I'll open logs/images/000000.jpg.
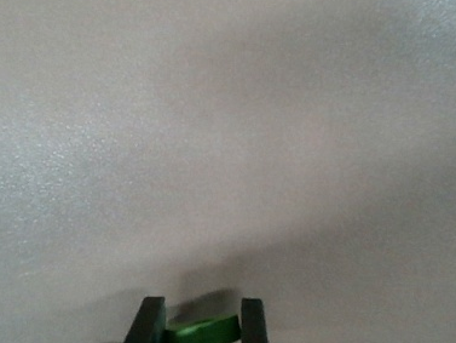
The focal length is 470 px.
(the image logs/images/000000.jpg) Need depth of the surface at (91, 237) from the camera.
17.3cm
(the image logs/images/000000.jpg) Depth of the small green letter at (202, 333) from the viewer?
15.2cm
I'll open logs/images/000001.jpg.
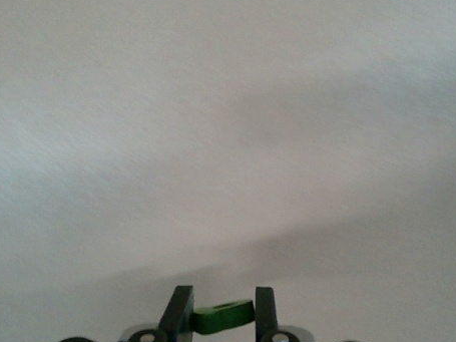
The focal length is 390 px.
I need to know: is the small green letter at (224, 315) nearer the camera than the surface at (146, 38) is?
yep
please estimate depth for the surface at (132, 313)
21.1cm
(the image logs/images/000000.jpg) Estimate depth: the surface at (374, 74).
16.0cm
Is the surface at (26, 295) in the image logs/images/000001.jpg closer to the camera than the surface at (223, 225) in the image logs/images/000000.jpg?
nope
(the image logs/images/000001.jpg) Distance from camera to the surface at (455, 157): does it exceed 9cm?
yep
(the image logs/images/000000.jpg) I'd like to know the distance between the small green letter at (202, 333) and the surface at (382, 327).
6.9cm
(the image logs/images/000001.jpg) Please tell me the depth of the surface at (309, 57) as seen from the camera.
19.5cm
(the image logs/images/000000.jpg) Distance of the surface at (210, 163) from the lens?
16.7cm
